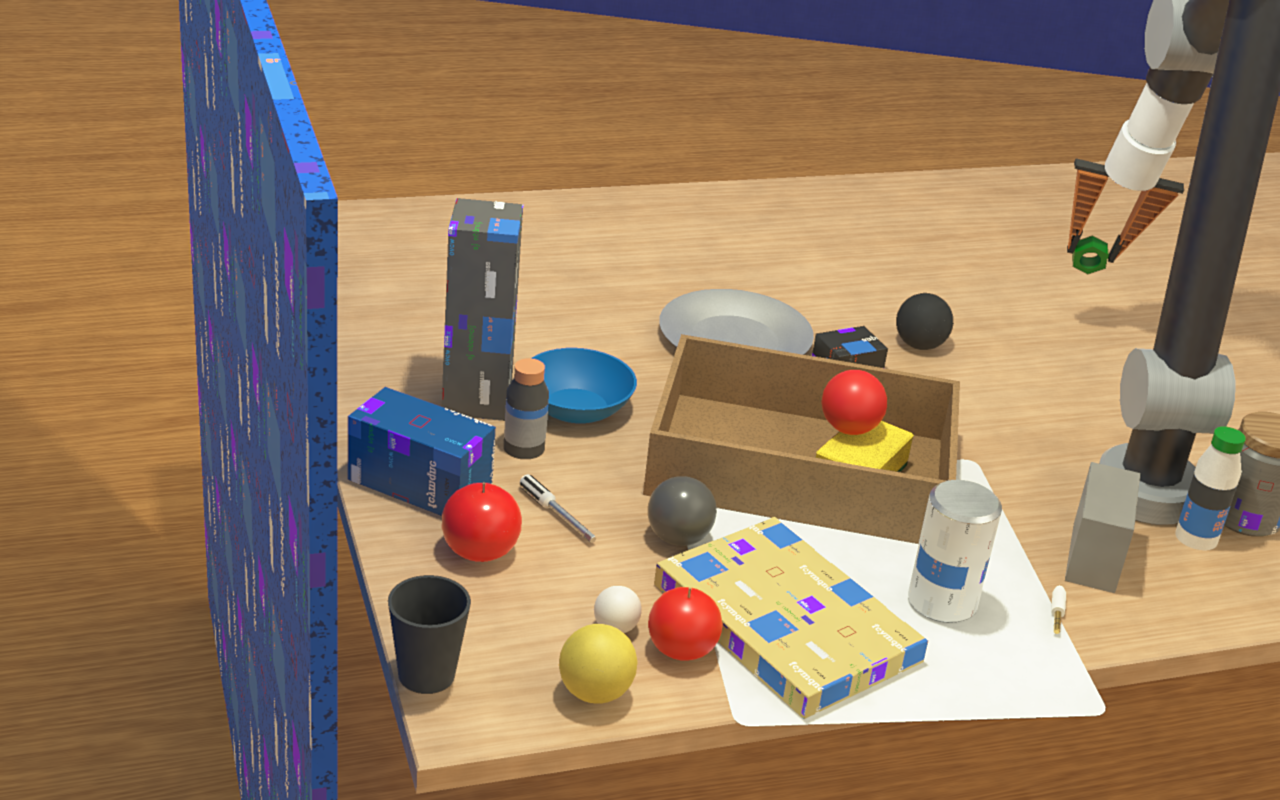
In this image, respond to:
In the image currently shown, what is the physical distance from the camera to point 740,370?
189.5 cm

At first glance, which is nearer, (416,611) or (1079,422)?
(416,611)

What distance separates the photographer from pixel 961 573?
5.253 ft

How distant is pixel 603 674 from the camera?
1.461 metres

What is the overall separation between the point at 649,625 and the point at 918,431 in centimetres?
48.4

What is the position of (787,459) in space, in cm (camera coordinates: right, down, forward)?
(14.3, 5.8, 171.3)

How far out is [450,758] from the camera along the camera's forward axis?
1.430 metres

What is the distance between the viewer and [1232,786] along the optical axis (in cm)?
240.8

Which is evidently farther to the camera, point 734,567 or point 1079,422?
point 1079,422

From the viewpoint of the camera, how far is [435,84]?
13.767ft

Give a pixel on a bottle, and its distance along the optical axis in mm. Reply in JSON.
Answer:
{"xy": [526, 411], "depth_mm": 1766}

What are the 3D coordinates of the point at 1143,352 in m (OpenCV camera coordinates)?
(0.502, -0.047, 1.755)

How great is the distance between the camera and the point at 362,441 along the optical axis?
67.15 inches

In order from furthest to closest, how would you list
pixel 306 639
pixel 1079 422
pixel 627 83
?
pixel 627 83 → pixel 1079 422 → pixel 306 639

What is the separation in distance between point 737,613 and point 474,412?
1.366ft

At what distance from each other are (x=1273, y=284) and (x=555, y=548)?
113.3 centimetres

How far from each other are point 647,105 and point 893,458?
2.541m

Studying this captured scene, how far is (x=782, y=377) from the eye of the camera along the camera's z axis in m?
1.890

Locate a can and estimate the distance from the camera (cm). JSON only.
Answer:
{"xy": [954, 550], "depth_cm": 158.9}
